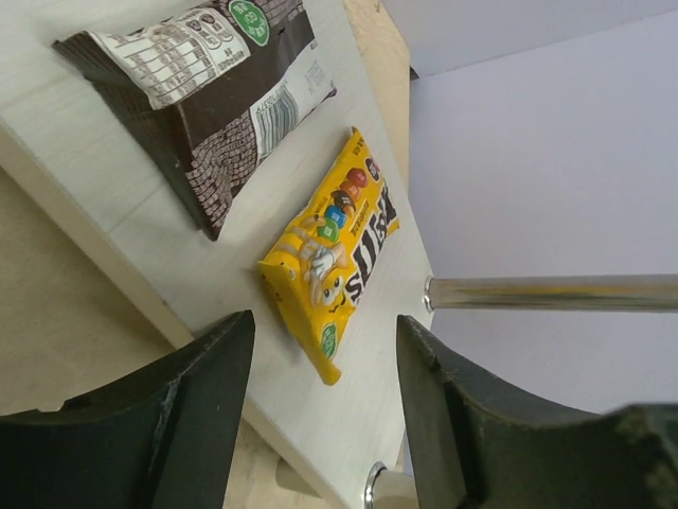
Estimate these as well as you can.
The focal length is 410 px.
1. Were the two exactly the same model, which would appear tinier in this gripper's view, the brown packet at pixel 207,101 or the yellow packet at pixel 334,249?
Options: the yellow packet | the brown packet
the yellow packet
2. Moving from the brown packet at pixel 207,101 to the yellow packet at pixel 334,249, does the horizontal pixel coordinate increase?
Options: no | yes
yes
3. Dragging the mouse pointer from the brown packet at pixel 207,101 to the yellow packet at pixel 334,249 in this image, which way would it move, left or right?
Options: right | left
right
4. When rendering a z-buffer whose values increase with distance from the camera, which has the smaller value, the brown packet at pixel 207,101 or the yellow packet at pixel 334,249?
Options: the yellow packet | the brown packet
the brown packet
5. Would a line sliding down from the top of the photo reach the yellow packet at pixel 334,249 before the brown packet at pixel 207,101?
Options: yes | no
no
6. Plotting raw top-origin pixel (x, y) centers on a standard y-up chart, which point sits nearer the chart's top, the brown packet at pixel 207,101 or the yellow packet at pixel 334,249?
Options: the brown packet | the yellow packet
the yellow packet
